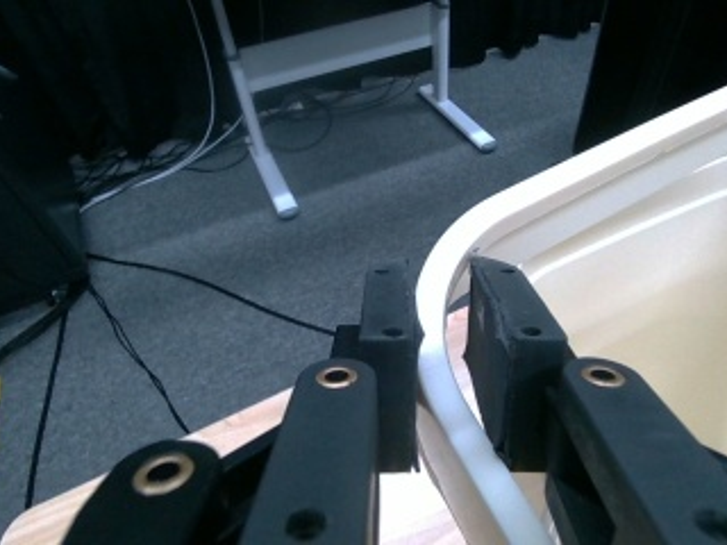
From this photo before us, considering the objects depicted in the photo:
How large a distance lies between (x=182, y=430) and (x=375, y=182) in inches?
38.14

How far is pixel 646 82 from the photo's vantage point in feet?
4.146

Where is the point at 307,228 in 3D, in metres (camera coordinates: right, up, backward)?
(-0.172, 0.139, -1.566)

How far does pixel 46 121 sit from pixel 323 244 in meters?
1.035

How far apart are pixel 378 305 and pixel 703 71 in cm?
151.5

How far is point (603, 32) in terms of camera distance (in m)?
1.294

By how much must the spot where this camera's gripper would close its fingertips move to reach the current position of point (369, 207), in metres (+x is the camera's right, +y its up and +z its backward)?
(0.005, 0.217, -1.491)

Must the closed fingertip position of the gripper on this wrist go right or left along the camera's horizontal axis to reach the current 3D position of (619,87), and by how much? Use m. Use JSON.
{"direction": "right", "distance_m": 0.722}

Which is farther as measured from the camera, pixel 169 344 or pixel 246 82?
pixel 246 82

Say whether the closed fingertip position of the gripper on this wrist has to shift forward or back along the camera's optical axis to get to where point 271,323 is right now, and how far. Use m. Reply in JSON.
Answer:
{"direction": "forward", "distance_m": 1.219}

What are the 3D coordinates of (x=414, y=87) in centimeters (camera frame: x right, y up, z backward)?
(22.1, 78.9, -209.1)

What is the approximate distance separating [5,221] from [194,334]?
512mm

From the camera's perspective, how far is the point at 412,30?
5.833ft

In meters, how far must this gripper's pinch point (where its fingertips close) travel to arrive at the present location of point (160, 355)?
1.319

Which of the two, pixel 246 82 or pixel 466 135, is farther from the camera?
pixel 466 135

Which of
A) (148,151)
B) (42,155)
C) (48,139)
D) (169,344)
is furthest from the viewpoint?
(148,151)

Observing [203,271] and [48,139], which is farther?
[48,139]

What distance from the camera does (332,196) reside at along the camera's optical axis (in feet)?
5.436

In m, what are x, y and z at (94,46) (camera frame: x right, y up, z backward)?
(-0.854, 0.720, -1.614)

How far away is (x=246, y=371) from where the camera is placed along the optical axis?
4.069 ft

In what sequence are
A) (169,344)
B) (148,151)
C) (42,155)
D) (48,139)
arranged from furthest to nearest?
(148,151) > (48,139) > (42,155) > (169,344)

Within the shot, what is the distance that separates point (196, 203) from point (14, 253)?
55.3 cm

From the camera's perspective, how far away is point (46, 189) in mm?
1398

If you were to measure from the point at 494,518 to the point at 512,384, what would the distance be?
2.0cm

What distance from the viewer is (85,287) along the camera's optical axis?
1483mm

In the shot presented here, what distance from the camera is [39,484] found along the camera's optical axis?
1.101m

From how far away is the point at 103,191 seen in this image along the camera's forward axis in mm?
1792
